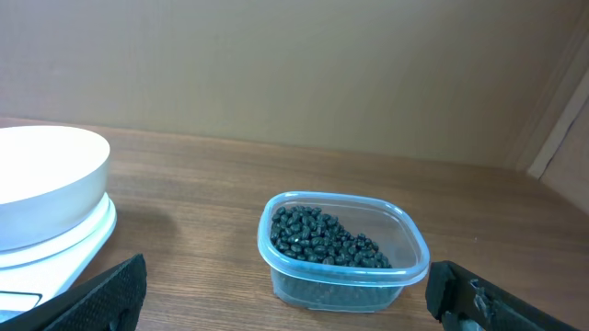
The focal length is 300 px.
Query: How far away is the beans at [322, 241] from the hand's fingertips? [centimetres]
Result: approximately 20.4 cm
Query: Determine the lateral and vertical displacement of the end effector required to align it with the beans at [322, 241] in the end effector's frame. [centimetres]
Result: 2.9 cm to the right / 11.9 cm down
